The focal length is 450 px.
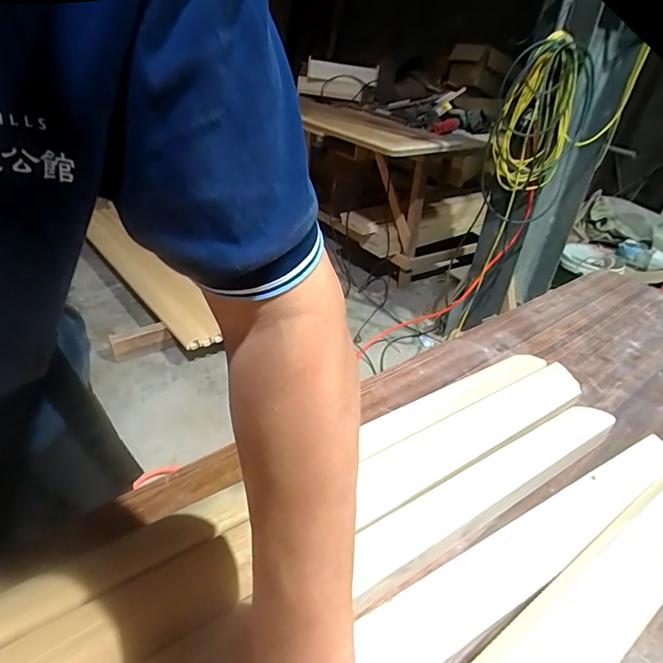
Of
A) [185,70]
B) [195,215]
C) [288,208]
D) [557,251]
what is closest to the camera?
[185,70]

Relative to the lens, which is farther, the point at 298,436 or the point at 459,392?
the point at 459,392

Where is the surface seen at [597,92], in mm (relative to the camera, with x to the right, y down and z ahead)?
(929, -835, 1581)

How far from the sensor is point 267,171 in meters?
0.23

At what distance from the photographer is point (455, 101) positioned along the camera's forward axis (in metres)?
2.54

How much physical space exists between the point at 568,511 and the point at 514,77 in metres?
1.45

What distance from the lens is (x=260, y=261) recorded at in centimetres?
24.3

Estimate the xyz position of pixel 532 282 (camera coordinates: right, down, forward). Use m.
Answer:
(0.994, -0.242, 2.236)

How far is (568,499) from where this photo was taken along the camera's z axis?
1.575ft

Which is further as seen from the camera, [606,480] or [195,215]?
[606,480]

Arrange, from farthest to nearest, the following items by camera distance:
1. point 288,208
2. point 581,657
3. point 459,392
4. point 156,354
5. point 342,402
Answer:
point 156,354, point 459,392, point 581,657, point 342,402, point 288,208

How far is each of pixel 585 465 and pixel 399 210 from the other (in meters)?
2.02

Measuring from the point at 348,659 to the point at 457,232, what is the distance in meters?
2.79

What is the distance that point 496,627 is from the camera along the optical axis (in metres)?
0.37

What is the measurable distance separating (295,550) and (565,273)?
247.0cm

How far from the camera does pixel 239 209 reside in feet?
0.76

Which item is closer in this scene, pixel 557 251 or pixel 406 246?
pixel 557 251

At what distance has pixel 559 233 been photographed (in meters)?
2.06

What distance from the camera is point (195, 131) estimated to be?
0.20m

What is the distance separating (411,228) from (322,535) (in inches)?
90.35

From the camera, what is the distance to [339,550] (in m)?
0.27

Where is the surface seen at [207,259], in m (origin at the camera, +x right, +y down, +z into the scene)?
(-0.064, -0.037, 0.233)

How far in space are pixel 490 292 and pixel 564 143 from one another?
703 mm
